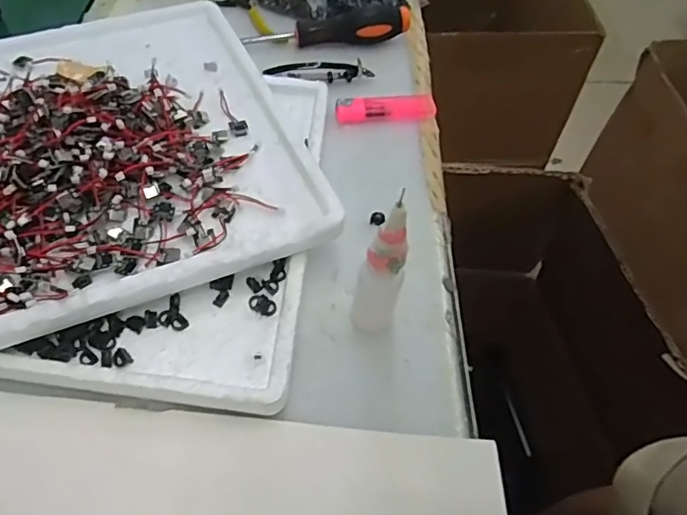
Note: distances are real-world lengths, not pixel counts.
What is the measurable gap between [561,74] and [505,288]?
282mm

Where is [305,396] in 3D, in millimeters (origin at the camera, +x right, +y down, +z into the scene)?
(-23, 78, 314)

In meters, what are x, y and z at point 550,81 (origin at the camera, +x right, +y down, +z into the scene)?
(0.262, -0.229, 0.735)

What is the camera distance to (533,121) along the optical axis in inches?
30.76

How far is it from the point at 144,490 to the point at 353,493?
0.100m

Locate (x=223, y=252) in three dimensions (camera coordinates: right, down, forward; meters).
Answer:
(-0.070, -0.003, 0.306)

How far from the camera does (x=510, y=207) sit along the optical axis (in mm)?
592

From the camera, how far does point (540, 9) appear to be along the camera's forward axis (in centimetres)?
83.1

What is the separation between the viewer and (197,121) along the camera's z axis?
14.59 inches

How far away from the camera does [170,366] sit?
11.54 inches

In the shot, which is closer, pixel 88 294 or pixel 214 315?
pixel 88 294

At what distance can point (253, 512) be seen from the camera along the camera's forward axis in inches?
10.21

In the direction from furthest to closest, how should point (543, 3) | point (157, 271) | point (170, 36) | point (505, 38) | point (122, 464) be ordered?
point (543, 3), point (505, 38), point (170, 36), point (157, 271), point (122, 464)

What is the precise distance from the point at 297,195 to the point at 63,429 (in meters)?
0.189

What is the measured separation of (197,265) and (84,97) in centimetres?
15.4

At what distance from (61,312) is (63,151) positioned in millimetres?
105

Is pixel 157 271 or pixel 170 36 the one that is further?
pixel 170 36

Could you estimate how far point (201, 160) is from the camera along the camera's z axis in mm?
350

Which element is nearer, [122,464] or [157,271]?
[122,464]

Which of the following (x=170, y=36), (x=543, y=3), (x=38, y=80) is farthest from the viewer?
(x=543, y=3)

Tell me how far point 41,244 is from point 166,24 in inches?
9.83

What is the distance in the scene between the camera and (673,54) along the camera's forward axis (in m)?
1.031

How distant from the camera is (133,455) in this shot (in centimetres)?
27.1
